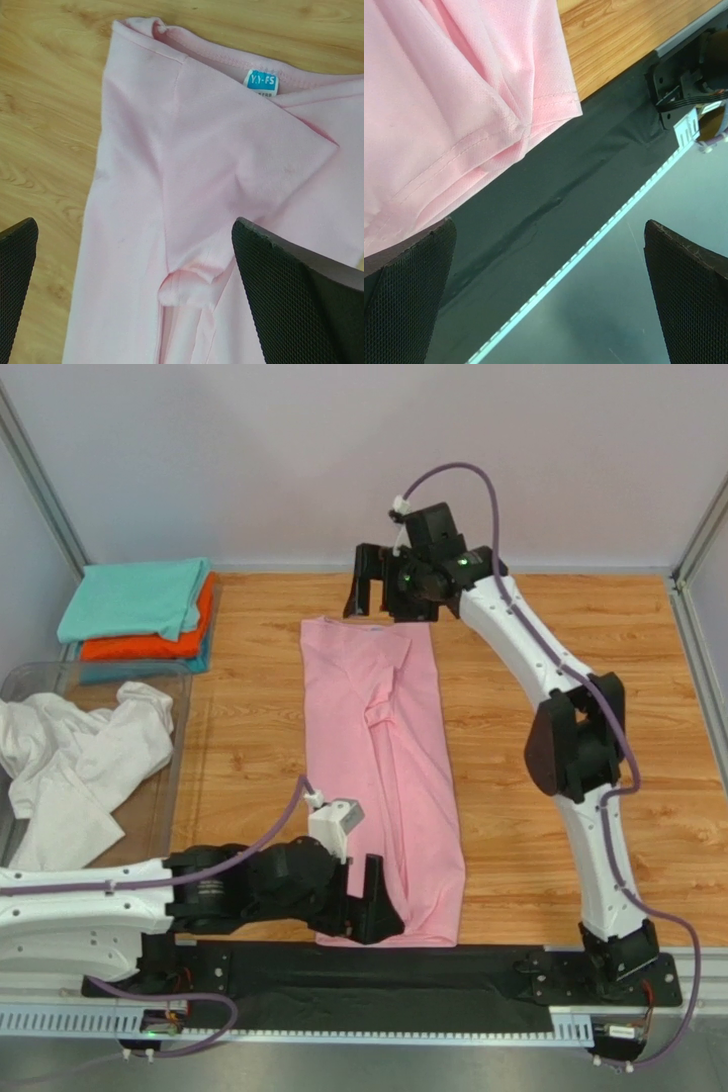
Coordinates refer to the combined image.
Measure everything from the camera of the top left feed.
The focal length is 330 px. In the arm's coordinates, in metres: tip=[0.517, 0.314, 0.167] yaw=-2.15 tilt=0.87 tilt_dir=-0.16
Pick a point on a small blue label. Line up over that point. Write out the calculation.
Small blue label: pixel (260, 79)
Spot straight below the gripper: (212, 183)
Offset right in the image ≈ 0.037 m
Offset up in the image ≈ 0.083 m
Image right, in the arm's axes = (cos(yaw), sin(yaw)) = (cos(-2.15), sin(-2.15)) = (-0.547, -0.837)
Image up, in the arm's axes = (-sin(yaw), cos(yaw)) = (0.837, -0.547)
Move = offset right × image right + offset up × image up = 0.037 × (-0.547, -0.837) + 0.083 × (0.837, -0.547) = (0.049, -0.076) m
Goal = tip + move = (0.517, 0.314) + (0.049, -0.076) = (0.566, 0.238) m
Distance to move = √(0.049² + (-0.076)²) = 0.090 m
Lined up before moving (within 0.02 m)? 0.090 ≥ 0.02, so no
